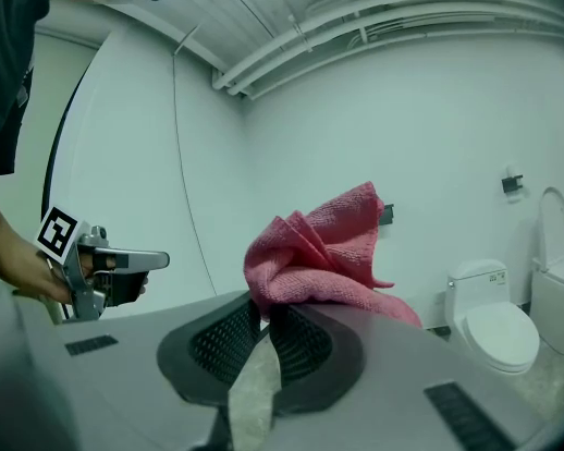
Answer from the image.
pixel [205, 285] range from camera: 1038 millimeters.
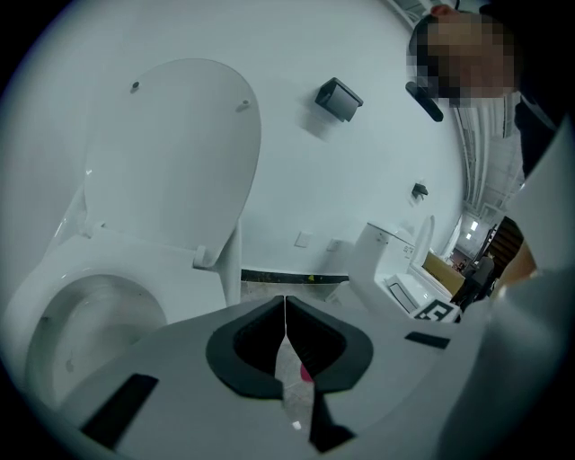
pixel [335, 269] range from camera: 1020 millimeters.
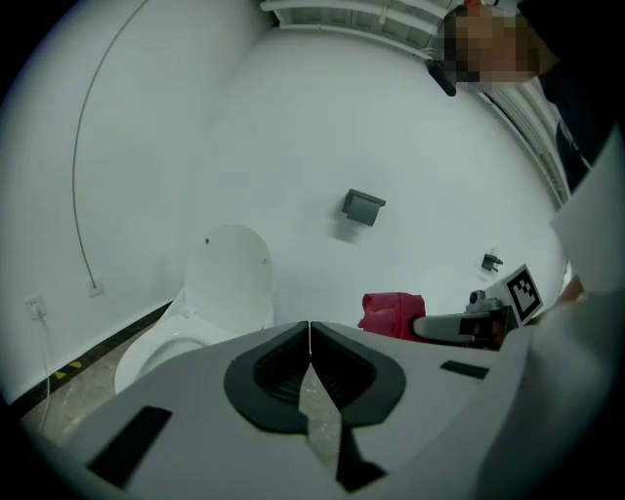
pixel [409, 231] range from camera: 726 millimeters.
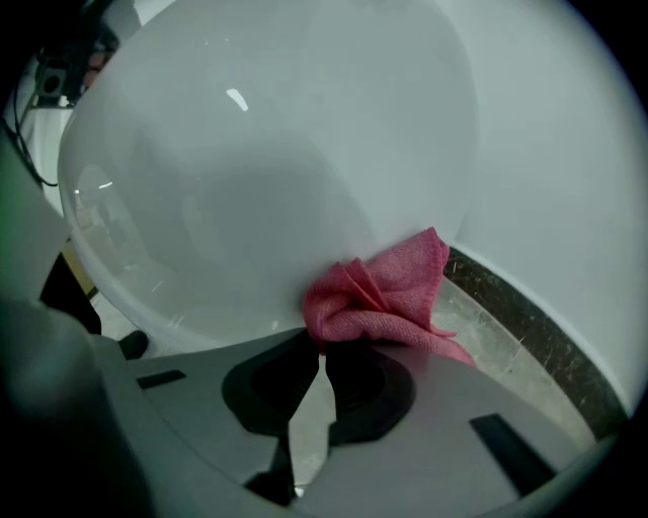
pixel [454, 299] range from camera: 314 millimeters.
